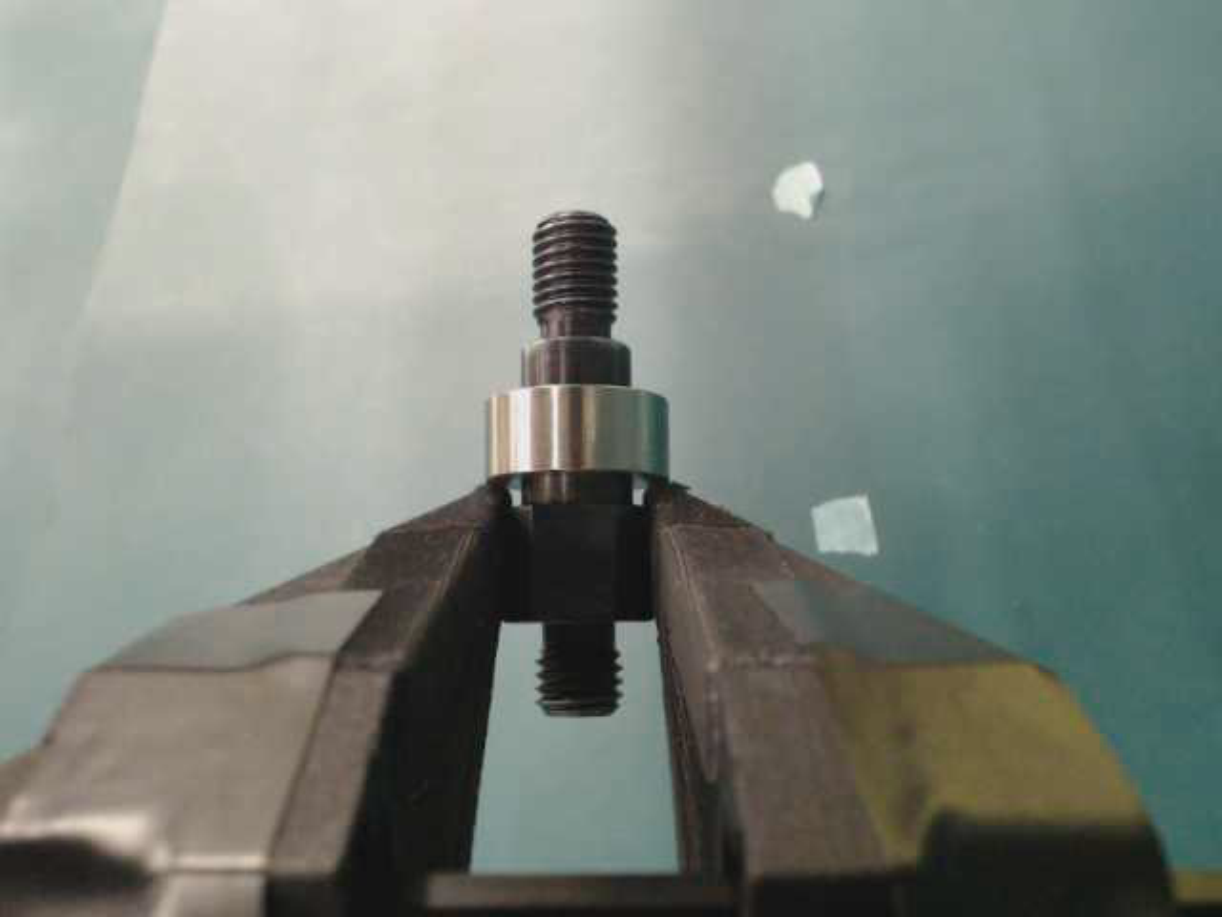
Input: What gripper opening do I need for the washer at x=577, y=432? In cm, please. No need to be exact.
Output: 1 cm
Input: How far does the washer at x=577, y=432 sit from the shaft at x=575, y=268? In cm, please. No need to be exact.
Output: 2 cm
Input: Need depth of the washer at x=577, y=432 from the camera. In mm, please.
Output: 155 mm
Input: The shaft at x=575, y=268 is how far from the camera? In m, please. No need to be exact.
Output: 0.16 m
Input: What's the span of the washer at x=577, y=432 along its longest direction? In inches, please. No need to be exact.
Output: 1 in
